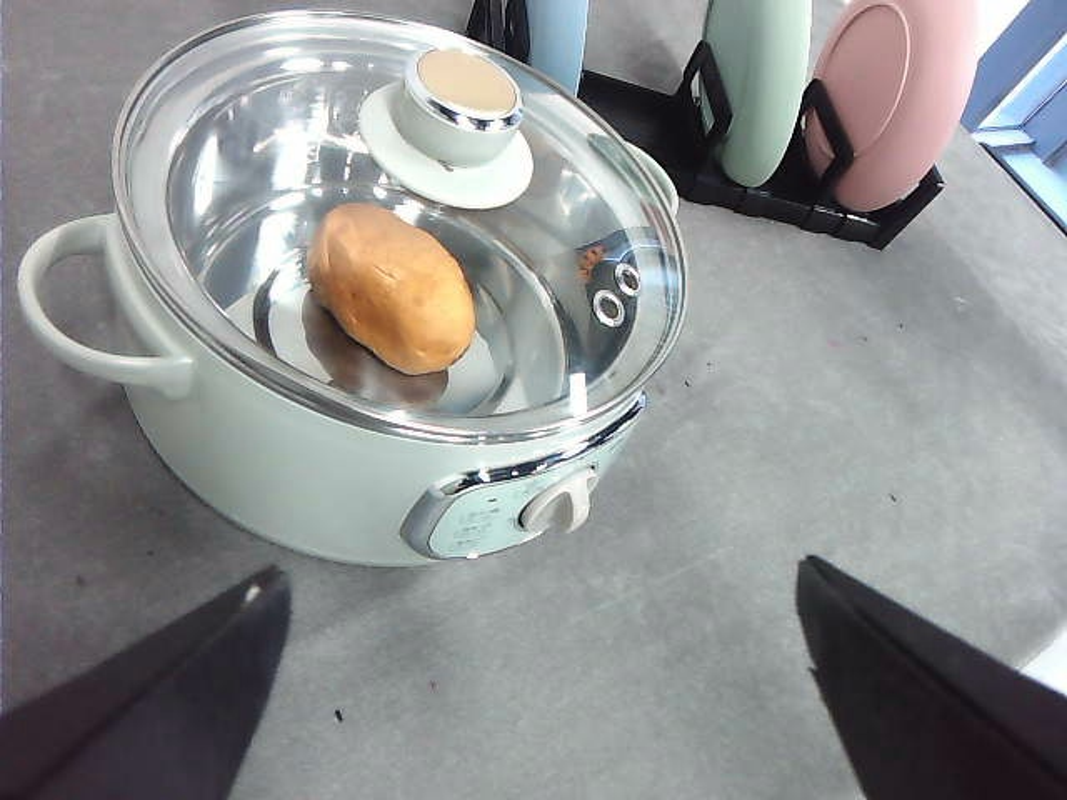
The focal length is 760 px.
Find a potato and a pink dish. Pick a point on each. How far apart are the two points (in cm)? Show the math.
Potato: pixel (384, 275), depth ≈ 35.0 cm
Pink dish: pixel (897, 59), depth ≈ 59.1 cm
Gap across the image ≈ 40.2 cm
Depth gap = 59.1 - 35.0 = 24.1 cm
Distance = √(gap across the image² + depth gap²) = √(40.2² + 24.1²) = 46.9 cm
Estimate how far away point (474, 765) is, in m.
0.343
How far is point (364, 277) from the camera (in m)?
0.351
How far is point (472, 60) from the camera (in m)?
0.295
